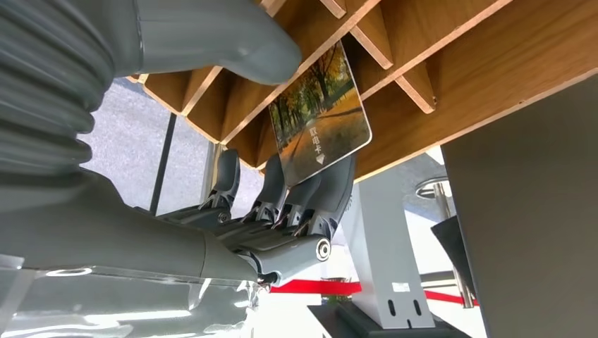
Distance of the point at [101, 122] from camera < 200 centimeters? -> yes
